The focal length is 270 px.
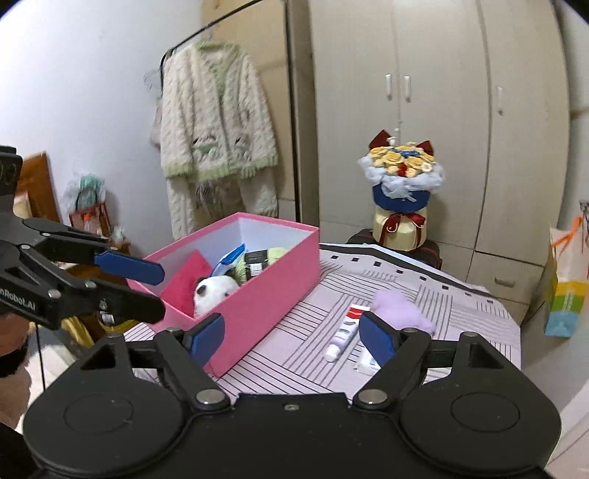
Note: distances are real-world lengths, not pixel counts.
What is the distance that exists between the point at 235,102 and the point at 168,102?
0.320 meters

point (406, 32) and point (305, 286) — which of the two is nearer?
point (305, 286)

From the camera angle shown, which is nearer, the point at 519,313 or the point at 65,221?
the point at 519,313

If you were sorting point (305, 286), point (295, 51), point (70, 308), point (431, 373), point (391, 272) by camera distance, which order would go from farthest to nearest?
1. point (295, 51)
2. point (391, 272)
3. point (305, 286)
4. point (431, 373)
5. point (70, 308)

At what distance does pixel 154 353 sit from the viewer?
3.26 inches

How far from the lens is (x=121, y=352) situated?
0.075m

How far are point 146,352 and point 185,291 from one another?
375 millimetres

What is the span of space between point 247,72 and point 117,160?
88.8 centimetres

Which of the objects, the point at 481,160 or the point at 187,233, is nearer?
the point at 481,160

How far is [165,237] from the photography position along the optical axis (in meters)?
1.694

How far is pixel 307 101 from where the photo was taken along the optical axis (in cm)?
122.9

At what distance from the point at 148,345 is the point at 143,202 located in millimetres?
1696

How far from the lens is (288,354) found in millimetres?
378

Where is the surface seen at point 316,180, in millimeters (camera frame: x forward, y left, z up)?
(1418, -131, 396)

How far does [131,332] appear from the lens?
41.4 centimetres

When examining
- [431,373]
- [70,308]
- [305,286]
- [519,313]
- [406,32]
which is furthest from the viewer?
[519,313]

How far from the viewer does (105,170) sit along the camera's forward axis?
4.094 ft

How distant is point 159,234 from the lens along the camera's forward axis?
1657 mm

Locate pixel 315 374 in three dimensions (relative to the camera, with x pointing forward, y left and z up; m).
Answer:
(0.341, -0.032, -0.160)

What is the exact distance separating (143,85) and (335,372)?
1.729m

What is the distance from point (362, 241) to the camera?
99.5 centimetres

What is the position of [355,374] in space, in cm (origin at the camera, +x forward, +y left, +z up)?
(33.6, -8.6, -16.0)

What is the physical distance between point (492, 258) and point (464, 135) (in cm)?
49.7
